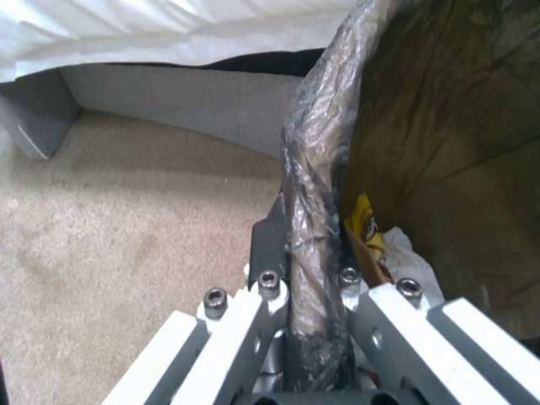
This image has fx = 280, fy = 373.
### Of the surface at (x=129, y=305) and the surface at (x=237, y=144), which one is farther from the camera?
The surface at (x=237, y=144) is further away.

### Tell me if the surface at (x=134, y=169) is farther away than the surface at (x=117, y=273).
yes

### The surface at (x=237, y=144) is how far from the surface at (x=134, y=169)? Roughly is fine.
Around 24 cm, point to point.

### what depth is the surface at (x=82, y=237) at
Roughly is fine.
The depth is 56 cm.

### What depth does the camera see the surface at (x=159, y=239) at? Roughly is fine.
I'd say 56 cm.

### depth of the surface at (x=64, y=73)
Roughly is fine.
Maybe 64 cm.

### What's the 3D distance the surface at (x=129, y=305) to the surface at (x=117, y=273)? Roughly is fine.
Looks like 6 cm.

